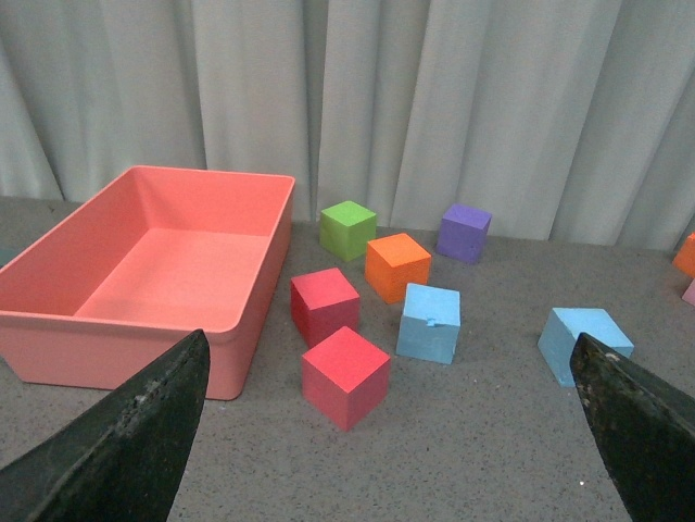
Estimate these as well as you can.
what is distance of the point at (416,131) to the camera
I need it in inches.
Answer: about 25 inches
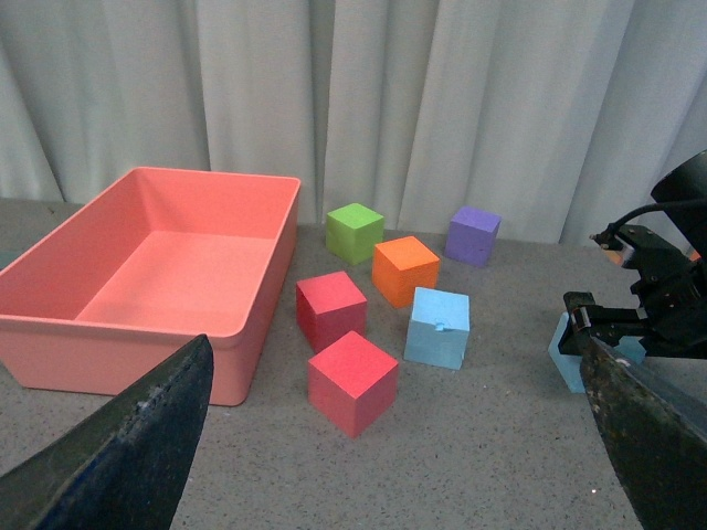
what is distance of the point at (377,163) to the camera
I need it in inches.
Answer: about 27 inches
